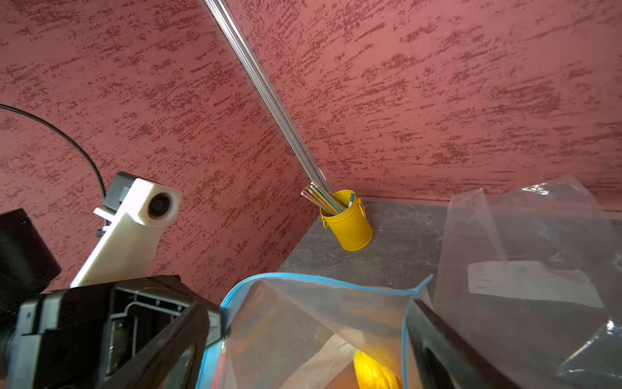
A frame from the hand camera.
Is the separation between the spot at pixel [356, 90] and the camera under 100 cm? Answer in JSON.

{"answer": true}

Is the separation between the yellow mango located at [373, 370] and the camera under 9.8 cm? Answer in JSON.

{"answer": false}

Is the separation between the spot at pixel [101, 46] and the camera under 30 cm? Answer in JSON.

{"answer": false}

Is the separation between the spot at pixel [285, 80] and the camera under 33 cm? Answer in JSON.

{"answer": false}

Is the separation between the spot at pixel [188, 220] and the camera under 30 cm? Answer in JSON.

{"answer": false}

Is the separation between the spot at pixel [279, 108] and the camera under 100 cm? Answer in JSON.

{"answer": true}

